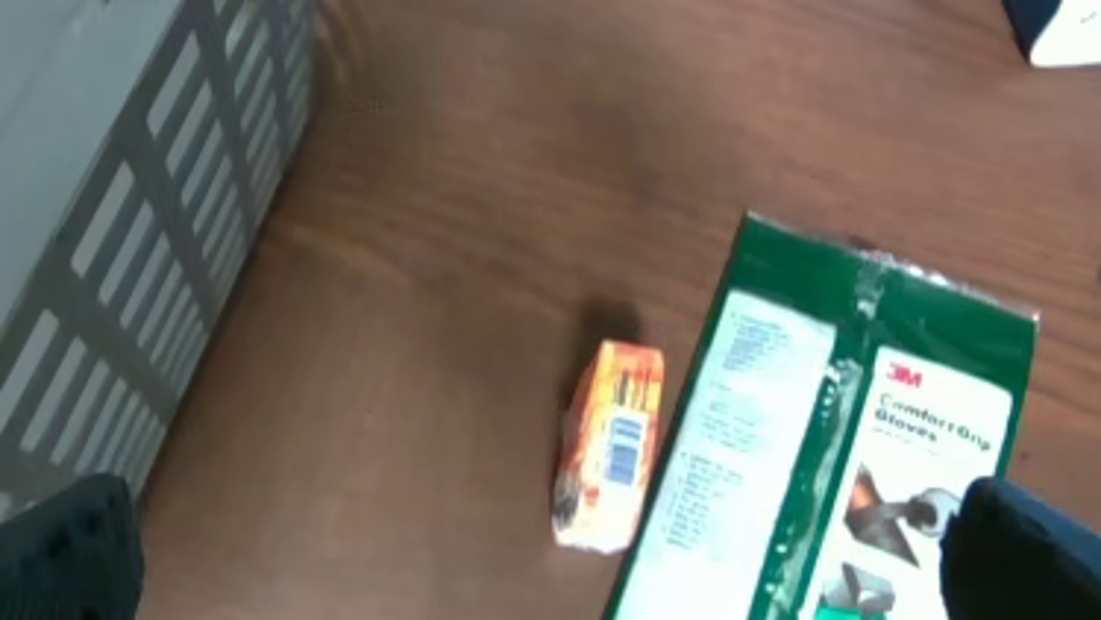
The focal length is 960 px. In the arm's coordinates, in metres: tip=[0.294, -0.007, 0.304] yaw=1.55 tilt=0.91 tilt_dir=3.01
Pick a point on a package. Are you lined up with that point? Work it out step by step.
Package: pixel (609, 430)
Going straight down, the gripper lands at: (418, 611)
Error right in the image ≈ 0.068 m
Error up in the image ≈ 0.063 m
Image right, in the arm's axes = (cos(yaw), sin(yaw)) = (cos(1.55), sin(1.55)) = (0.021, 1.000)
Image up, in the arm's axes = (-sin(yaw), cos(yaw)) = (-1.000, 0.021)
Move = error right × image right + error up × image up = 0.068 × (0.021, 1.000) + 0.063 × (-1.000, 0.021) = (-0.062, 0.069) m
Target = tip + move = (0.294, -0.007) + (-0.062, 0.069) = (0.232, 0.062) m
Length of the move = √((-0.062)² + 0.069²) = 0.093 m
Lined up (within 0.02 m)? 0.093 ≥ 0.02, so no
